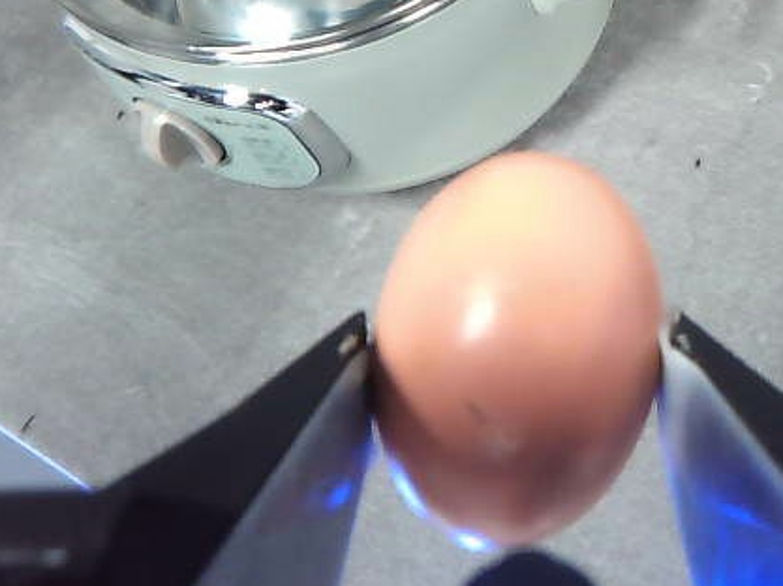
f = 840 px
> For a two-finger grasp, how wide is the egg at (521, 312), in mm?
39 mm
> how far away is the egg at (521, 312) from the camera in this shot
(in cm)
10.6 cm
